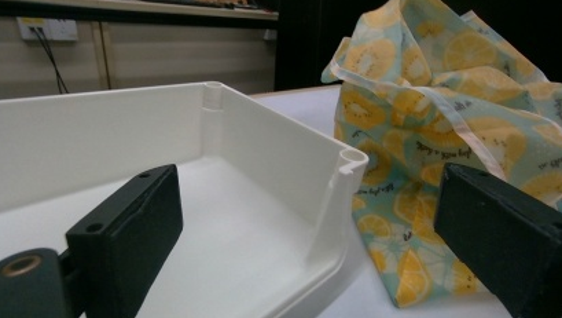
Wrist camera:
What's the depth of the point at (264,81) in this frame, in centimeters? 210.4 cm from the camera.
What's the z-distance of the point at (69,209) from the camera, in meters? It's 0.247 m away.
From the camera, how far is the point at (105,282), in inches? 2.5 in or so.
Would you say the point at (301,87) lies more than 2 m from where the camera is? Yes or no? No.
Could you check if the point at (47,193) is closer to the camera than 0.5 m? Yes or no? Yes.
